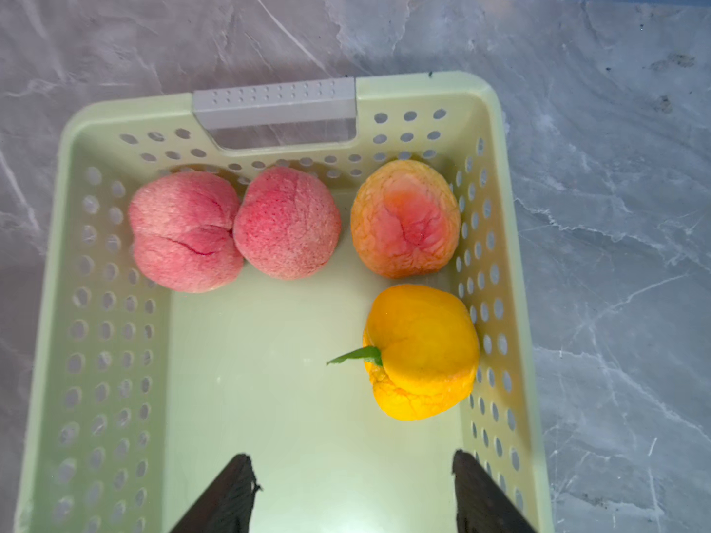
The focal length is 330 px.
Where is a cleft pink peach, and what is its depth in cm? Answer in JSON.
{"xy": [186, 238], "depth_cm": 17.5}
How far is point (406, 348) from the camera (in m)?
0.16
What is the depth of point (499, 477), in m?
0.16
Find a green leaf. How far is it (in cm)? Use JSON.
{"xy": [367, 354], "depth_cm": 16.1}
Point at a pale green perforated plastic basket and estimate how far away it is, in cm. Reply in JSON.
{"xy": [111, 354], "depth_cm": 17.8}
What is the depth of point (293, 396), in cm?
21.3
